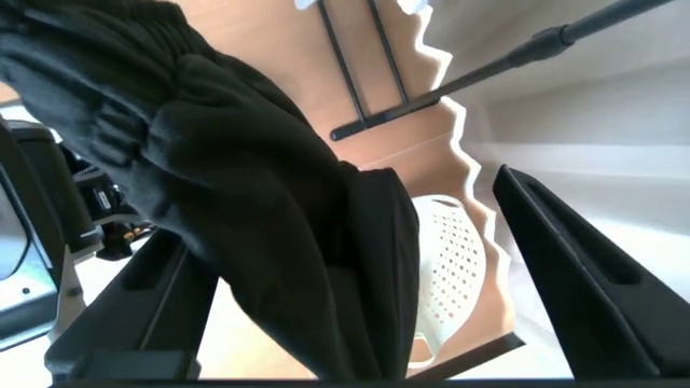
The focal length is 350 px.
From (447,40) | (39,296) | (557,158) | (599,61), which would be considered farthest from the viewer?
(447,40)

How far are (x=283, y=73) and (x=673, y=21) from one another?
36.41 inches

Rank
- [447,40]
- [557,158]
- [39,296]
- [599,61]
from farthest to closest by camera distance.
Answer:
[447,40], [557,158], [599,61], [39,296]

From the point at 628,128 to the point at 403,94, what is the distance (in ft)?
2.242

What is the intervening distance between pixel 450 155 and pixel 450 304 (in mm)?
514

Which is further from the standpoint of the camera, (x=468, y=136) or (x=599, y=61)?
(x=468, y=136)

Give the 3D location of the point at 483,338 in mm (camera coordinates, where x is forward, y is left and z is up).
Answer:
(1400, -562, -568)

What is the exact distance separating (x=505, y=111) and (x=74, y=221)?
0.970 meters

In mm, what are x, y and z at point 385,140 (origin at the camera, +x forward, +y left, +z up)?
(1211, -144, 197)

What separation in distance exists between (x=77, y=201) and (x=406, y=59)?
101.9 cm

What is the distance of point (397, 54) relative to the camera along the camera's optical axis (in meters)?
1.155

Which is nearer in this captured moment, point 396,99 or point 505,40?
point 505,40

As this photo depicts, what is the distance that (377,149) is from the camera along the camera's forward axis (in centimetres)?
121.1

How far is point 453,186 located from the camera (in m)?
1.276

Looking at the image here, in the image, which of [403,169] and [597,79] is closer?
[597,79]

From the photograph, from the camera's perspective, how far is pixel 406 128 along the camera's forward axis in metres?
1.216

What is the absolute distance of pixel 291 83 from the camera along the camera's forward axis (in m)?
1.127

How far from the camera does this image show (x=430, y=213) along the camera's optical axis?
3.782 ft

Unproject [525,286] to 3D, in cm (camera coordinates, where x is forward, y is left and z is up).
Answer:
(117.2, -61.2, -29.8)

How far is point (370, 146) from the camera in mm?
1205

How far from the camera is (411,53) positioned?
116.0cm

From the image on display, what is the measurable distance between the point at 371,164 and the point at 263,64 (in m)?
0.480

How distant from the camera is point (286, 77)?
112.2 cm
